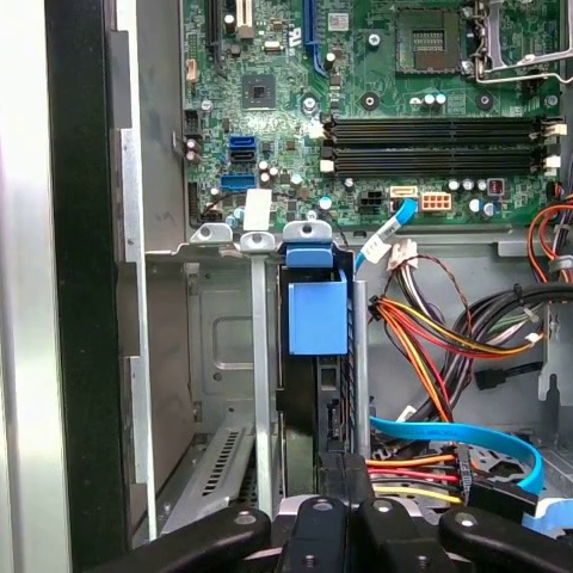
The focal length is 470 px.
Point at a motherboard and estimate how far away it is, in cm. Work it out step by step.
Position in the image: (344, 106)
Endpoints: (184, 114), (558, 114)
Size in the image = 558 - 184 = 374 px
Physical size ~ 24.4 cm
Depth = focal length * physical size / size in the image = 470 * 24.4 / 374 = 30.7 cm
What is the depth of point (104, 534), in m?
0.158
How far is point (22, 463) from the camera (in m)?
0.335
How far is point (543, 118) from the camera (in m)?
0.294
